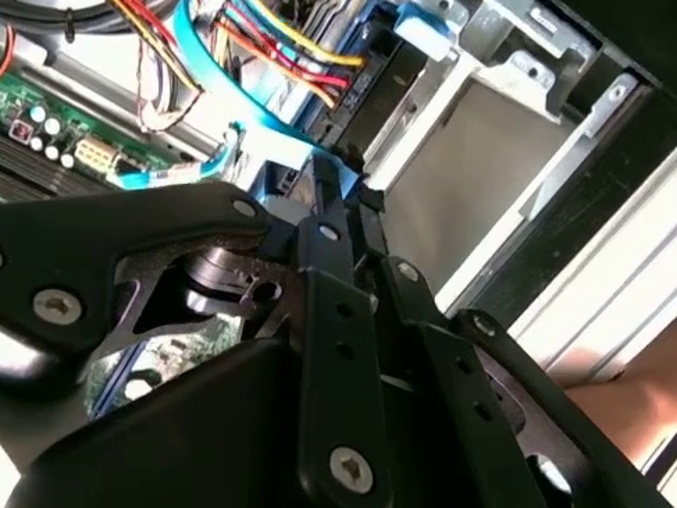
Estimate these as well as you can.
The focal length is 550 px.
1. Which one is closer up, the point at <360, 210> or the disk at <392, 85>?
The point at <360, 210>.
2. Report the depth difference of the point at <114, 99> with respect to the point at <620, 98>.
13.9 cm.
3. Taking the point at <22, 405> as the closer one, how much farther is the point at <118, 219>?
2.2 cm.
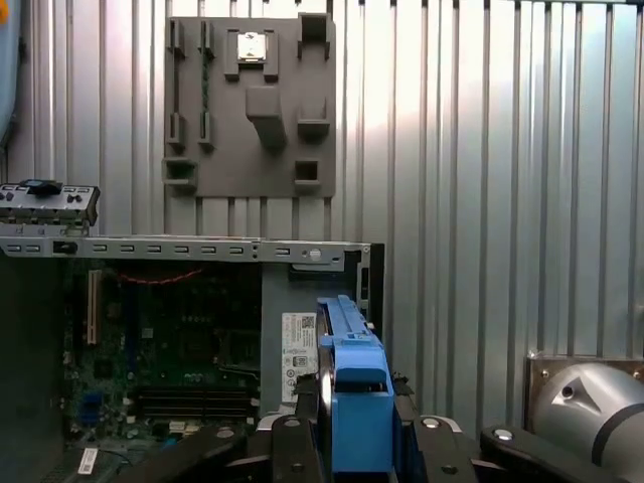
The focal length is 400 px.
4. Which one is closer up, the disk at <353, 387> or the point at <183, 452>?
The point at <183, 452>.
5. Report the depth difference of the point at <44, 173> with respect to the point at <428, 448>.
38.4 cm.
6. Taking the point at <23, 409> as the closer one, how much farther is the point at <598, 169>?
9.8 cm.
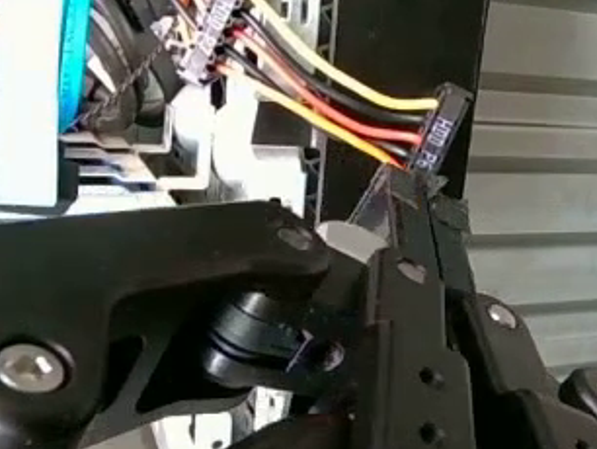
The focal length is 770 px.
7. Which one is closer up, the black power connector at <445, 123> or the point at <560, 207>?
The black power connector at <445, 123>.
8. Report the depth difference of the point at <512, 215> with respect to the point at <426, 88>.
22.9 cm.
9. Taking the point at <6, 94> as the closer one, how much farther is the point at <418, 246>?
2.5 cm.
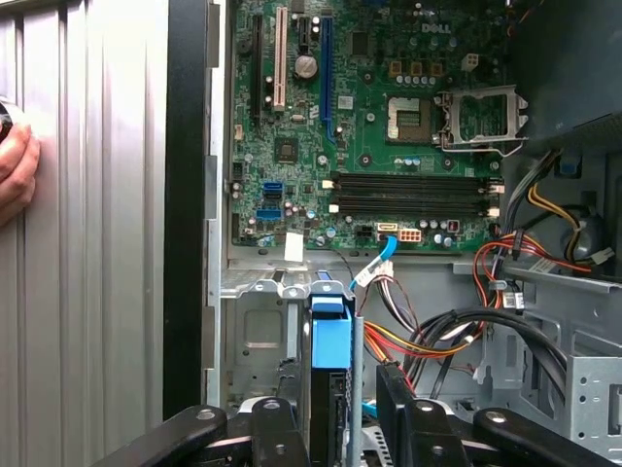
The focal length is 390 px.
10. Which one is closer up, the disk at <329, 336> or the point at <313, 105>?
The disk at <329, 336>.
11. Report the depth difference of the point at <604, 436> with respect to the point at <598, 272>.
-14.0 cm.
